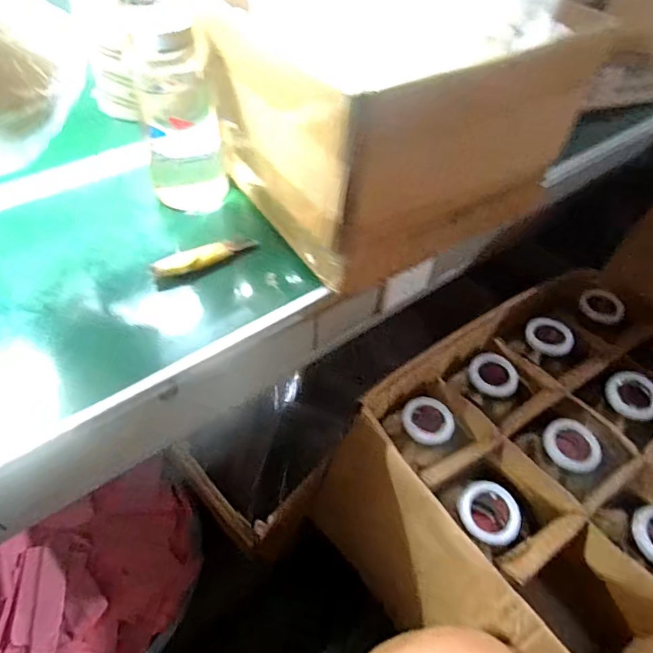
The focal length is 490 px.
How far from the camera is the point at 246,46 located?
0.493 meters

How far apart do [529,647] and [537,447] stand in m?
0.203

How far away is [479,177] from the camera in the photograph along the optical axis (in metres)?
0.471

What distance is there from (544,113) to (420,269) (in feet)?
0.789

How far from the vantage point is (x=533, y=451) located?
58.0cm

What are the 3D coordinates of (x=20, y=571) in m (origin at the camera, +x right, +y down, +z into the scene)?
(-0.441, 0.352, 0.715)

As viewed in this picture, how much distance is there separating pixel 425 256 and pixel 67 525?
0.663 m

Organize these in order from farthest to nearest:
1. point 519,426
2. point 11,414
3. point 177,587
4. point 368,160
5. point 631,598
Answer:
point 177,587
point 519,426
point 631,598
point 11,414
point 368,160

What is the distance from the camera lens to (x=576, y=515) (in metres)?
0.522

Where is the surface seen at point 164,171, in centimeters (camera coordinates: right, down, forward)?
(-19.4, -18.7, 57.8)

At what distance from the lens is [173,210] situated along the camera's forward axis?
1.912 ft

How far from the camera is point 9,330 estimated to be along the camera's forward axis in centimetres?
45.8

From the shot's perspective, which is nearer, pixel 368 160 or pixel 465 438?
pixel 368 160

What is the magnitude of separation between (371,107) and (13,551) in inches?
31.38

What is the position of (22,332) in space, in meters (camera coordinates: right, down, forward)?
(-0.289, 0.005, 0.460)

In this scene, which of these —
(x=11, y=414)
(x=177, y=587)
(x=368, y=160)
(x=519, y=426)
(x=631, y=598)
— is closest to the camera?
(x=368, y=160)

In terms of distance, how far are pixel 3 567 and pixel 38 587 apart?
59 millimetres

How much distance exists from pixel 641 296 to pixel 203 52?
0.673m

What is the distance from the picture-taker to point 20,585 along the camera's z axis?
2.310 feet

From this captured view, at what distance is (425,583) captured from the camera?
562 mm

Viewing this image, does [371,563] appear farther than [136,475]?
No

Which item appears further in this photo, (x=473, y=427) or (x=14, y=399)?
(x=473, y=427)

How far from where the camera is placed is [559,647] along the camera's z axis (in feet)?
1.451
